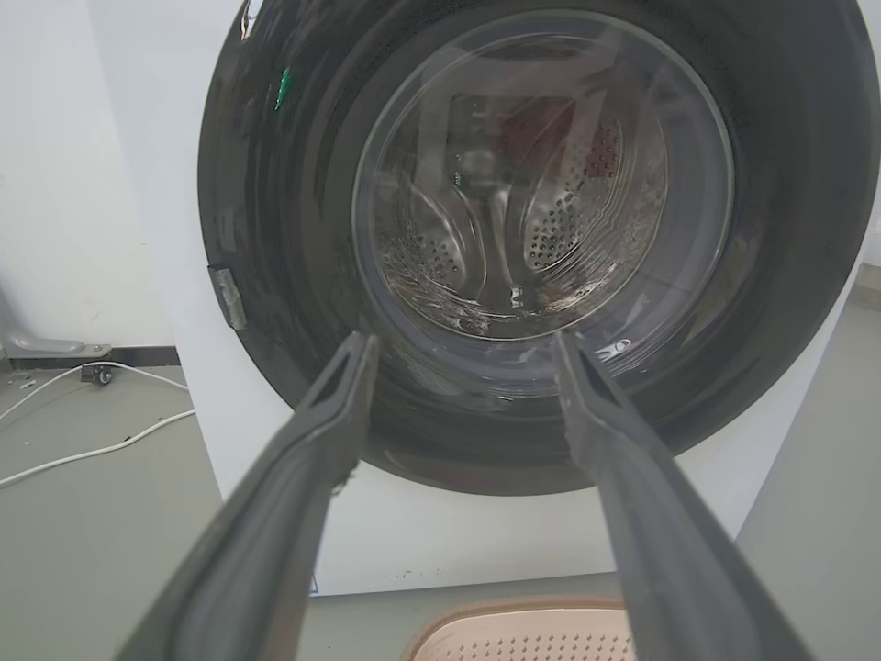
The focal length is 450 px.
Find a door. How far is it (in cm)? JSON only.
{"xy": [465, 341], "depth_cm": 44.1}
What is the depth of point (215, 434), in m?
0.41
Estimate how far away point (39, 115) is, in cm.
76.5
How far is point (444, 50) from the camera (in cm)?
29.4
